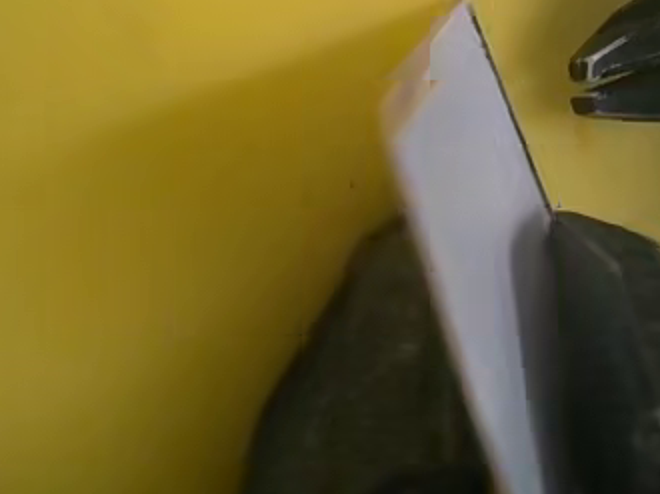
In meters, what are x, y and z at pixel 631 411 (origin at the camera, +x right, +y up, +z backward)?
(0.023, -0.013, -0.060)

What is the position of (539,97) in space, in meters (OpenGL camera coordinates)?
(0.033, 0.023, -0.118)

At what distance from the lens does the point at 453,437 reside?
0.060 metres

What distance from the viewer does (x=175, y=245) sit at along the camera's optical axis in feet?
0.238

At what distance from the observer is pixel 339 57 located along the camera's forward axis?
8.8 cm

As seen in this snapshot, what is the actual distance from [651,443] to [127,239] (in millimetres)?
46

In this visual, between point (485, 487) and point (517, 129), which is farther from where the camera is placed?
point (517, 129)

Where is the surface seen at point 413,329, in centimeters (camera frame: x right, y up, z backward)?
(0.7, -0.7, -6.8)

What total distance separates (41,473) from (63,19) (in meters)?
0.037

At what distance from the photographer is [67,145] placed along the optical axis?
0.068 m

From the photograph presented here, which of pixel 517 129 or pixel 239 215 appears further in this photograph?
pixel 517 129

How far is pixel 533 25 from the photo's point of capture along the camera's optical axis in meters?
0.118

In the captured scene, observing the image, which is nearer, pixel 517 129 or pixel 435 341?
pixel 435 341

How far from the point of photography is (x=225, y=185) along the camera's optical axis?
0.076 m

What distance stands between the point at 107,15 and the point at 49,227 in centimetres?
1.9

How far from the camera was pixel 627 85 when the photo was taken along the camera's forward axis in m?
0.102

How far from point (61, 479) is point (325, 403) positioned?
0.021 metres

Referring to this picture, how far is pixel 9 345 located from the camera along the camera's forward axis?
0.213 ft

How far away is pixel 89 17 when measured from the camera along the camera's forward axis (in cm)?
7.0

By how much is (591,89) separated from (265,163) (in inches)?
2.17
